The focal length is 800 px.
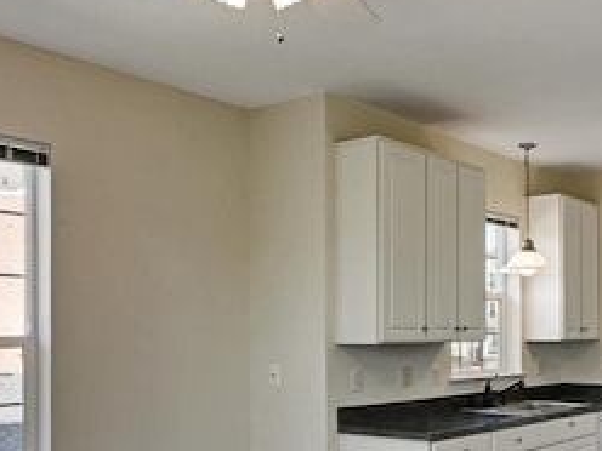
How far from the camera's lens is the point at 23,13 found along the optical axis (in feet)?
11.8

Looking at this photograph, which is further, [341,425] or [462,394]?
[462,394]

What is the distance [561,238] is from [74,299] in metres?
3.27

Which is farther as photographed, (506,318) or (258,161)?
(506,318)

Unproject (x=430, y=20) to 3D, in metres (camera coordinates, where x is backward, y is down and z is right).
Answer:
(-3.31, -0.82, 0.54)

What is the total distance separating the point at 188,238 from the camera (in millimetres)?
4438

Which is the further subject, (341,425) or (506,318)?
(506,318)

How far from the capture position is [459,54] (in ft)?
12.1

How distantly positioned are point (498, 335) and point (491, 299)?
27 cm

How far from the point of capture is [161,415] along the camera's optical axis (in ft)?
13.8

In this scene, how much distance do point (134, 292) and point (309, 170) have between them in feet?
3.57

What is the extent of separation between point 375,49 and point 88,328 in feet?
6.07

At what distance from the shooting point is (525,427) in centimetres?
438

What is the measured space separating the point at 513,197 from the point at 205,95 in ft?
7.60

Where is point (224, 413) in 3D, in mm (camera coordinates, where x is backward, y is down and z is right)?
(-4467, 1037, -404)

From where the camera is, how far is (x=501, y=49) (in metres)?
3.57

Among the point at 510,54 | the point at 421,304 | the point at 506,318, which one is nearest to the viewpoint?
the point at 510,54

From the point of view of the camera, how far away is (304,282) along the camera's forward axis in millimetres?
4383

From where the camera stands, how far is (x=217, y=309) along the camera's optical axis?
452 cm

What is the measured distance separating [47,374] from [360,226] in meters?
1.62

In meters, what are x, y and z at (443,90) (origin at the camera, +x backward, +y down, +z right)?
(-4.24, -0.70, 0.75)

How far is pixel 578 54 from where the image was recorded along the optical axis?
3.56 m

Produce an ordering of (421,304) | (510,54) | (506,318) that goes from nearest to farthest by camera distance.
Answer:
(510,54), (421,304), (506,318)
